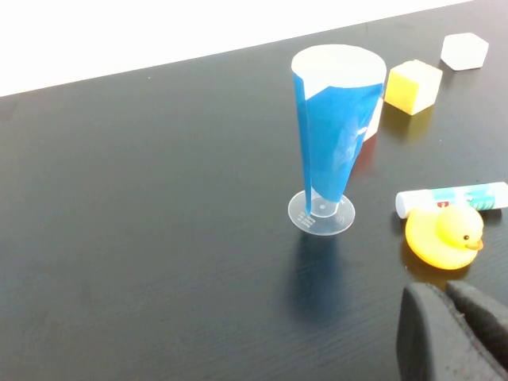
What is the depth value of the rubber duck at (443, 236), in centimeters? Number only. 32
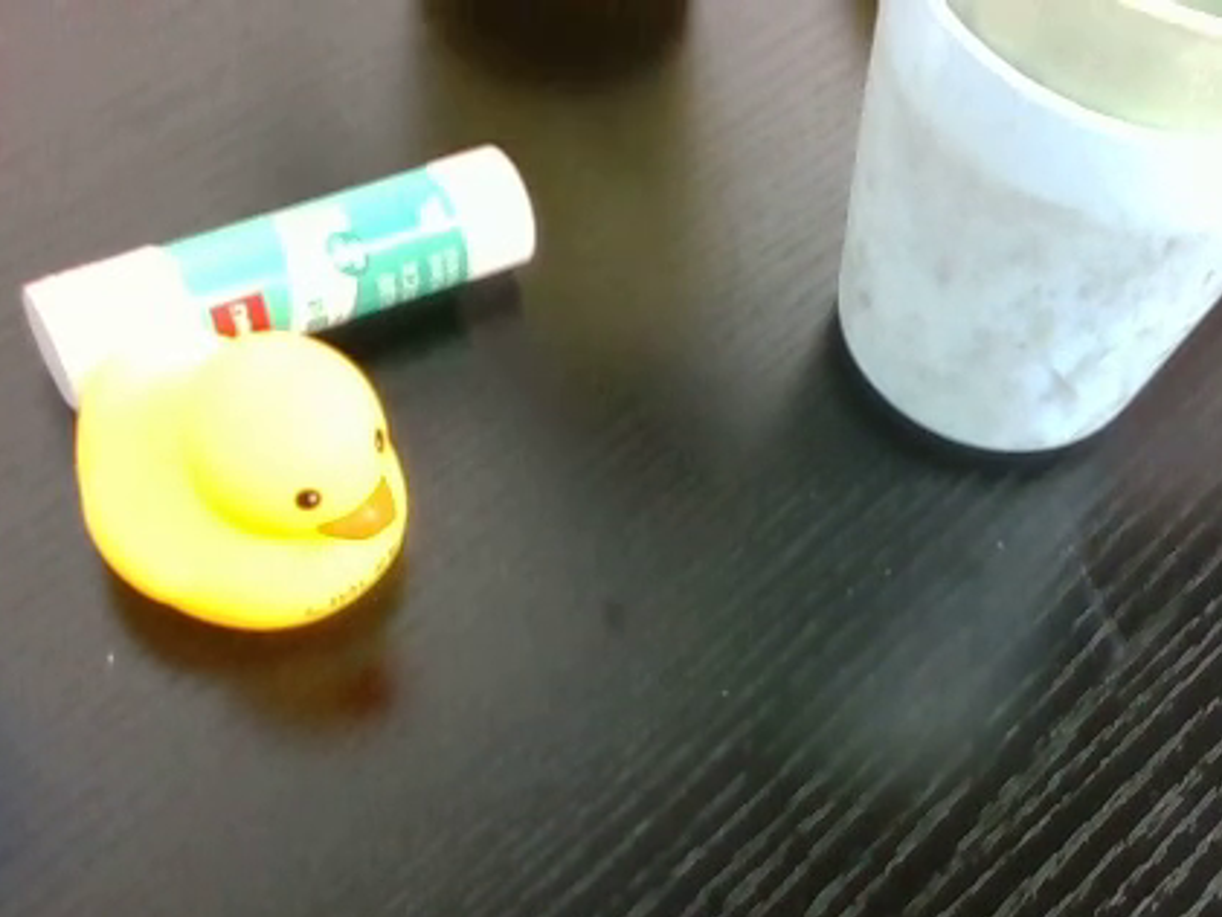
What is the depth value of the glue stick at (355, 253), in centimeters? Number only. 29
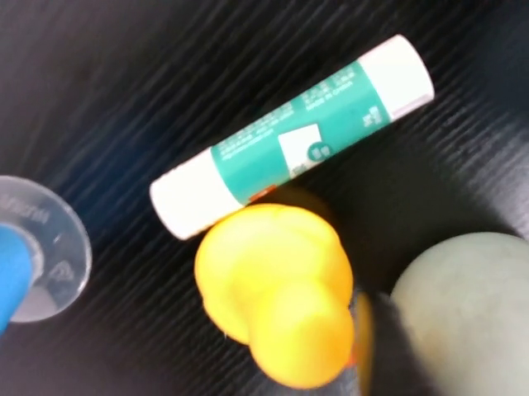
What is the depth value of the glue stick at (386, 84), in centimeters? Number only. 14
